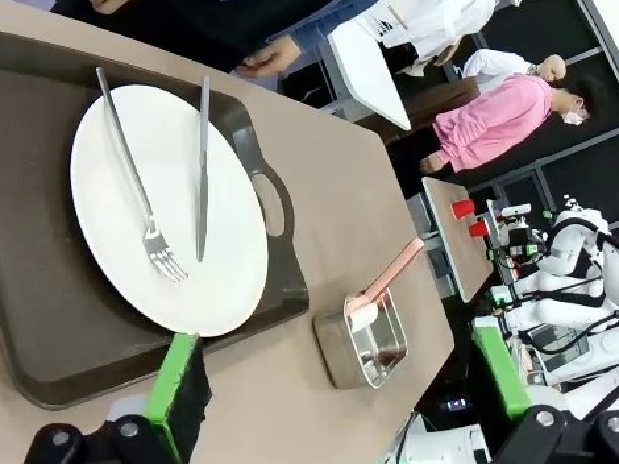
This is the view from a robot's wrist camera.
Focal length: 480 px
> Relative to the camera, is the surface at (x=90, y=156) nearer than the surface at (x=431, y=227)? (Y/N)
Y
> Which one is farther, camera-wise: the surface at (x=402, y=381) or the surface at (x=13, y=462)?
It's the surface at (x=402, y=381).
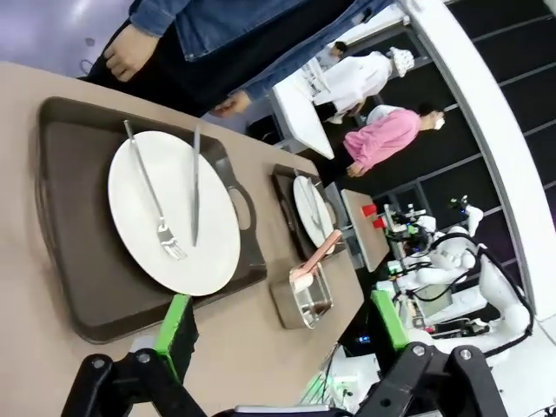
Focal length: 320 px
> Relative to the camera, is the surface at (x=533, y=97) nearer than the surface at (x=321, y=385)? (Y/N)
N
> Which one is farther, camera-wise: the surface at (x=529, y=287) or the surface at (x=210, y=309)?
It's the surface at (x=529, y=287).
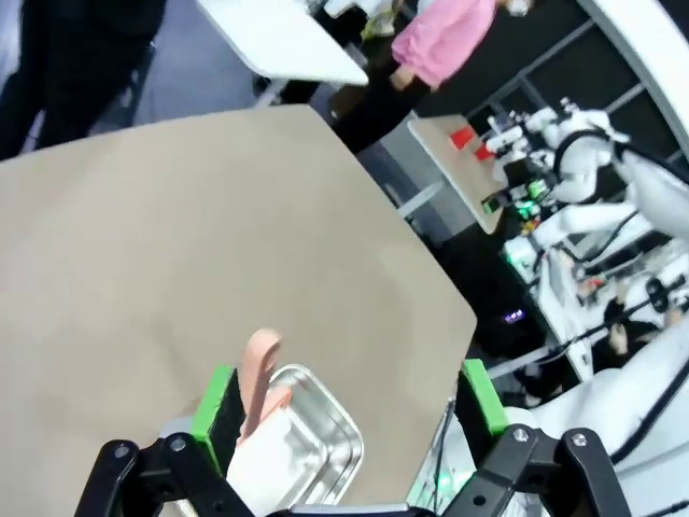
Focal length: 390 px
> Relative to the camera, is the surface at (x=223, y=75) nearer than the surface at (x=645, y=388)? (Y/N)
N
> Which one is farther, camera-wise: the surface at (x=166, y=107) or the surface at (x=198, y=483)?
It's the surface at (x=166, y=107).
